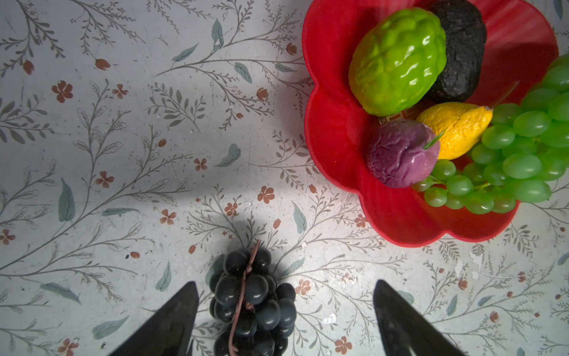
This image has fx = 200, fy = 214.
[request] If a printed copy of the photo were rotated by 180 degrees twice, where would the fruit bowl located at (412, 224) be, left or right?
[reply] Right
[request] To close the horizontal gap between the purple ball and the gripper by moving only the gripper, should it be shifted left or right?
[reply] Right
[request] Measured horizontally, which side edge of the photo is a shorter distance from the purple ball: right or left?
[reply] Right
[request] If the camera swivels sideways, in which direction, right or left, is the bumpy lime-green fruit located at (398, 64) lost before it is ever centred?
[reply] Left
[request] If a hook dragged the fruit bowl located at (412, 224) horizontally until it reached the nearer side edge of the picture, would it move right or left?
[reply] Right
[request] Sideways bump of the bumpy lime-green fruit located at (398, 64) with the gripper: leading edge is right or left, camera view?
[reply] Right
